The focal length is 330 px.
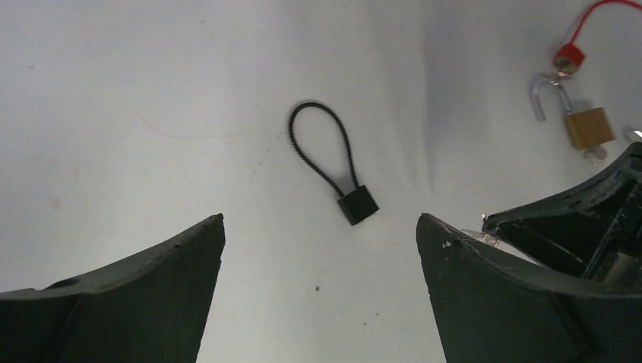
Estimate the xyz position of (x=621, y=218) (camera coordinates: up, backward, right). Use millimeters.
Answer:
(-23, -201, 186)

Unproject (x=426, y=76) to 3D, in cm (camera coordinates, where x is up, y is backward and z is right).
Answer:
(13.1, -40.4, 12.8)

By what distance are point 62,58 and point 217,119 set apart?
5.83 inches

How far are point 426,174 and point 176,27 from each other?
0.314 m

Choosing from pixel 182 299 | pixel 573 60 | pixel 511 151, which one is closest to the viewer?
pixel 182 299

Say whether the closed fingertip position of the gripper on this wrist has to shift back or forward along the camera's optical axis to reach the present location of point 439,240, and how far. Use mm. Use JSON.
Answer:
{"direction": "back", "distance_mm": 29}

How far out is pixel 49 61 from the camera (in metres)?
0.296

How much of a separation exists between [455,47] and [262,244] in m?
0.350

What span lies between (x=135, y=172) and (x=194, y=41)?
147 mm

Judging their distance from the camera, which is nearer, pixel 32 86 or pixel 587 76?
pixel 32 86

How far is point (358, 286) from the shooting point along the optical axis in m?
0.336

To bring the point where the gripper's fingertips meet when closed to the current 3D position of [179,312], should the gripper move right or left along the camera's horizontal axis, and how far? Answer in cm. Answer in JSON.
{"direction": "left", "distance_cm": 4.4}

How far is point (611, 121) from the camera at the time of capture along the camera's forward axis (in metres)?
0.479

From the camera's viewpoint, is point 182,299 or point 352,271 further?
point 352,271

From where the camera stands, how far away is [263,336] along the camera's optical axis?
0.304 m

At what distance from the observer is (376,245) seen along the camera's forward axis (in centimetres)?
34.9

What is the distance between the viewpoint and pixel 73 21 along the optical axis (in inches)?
12.11

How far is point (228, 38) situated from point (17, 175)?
228mm

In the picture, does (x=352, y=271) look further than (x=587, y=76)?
No

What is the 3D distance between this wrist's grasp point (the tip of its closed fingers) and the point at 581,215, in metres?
0.196

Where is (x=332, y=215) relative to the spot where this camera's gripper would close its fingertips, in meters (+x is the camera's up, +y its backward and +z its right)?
(-0.016, -0.193, 0.011)

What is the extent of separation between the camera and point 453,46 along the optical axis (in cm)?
42.4

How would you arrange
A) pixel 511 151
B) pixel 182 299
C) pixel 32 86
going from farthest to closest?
pixel 511 151, pixel 32 86, pixel 182 299

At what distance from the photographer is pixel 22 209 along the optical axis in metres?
0.272

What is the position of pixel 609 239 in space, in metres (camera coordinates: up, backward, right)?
(-0.037, -0.210, 0.186)

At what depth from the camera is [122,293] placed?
0.240 ft

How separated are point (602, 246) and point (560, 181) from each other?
0.259 metres
